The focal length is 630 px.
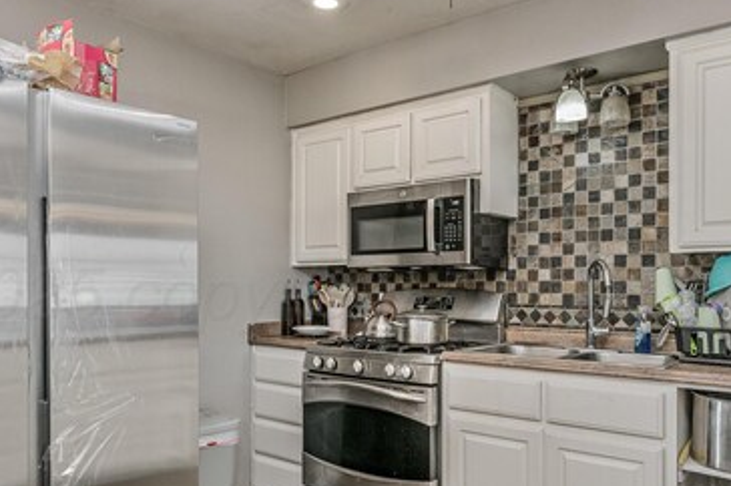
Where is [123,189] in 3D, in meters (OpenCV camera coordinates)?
(-0.73, -0.15, 1.97)

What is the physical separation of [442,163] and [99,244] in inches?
66.0

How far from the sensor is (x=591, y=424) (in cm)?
210

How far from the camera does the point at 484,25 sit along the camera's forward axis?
2.92 meters

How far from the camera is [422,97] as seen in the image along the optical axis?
3170 millimetres

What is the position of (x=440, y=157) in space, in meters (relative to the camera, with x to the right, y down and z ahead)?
(0.37, -0.40, 3.06)

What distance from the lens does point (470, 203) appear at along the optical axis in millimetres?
2916

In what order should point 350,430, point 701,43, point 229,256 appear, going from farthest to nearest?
point 229,256 → point 350,430 → point 701,43

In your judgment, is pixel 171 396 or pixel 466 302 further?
pixel 466 302

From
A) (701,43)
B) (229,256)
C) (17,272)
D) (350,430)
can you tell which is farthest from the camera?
(229,256)

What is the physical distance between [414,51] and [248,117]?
1.02 meters

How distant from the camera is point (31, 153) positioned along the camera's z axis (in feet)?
5.96

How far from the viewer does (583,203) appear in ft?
9.53

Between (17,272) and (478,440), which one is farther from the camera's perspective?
(478,440)

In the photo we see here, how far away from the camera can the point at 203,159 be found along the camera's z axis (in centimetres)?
335

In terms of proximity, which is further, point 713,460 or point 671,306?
point 671,306

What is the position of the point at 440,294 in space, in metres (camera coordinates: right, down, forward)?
(0.41, 0.28, 3.33)

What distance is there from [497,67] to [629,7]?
59cm

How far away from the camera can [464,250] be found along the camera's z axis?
2.90m

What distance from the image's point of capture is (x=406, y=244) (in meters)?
3.12

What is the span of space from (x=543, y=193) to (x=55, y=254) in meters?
2.14

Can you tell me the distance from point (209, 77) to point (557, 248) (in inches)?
78.4

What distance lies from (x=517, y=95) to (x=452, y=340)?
1.25 metres
